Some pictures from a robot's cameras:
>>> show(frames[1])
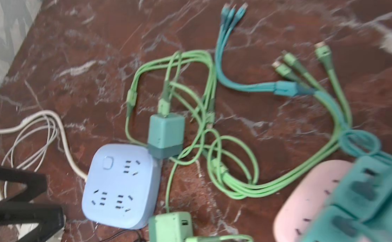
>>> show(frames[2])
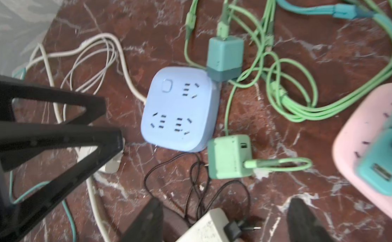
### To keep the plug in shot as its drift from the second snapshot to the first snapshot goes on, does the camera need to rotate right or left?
left

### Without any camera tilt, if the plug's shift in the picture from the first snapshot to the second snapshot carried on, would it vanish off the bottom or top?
top

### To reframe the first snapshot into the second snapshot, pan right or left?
left

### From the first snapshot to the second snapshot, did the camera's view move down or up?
down

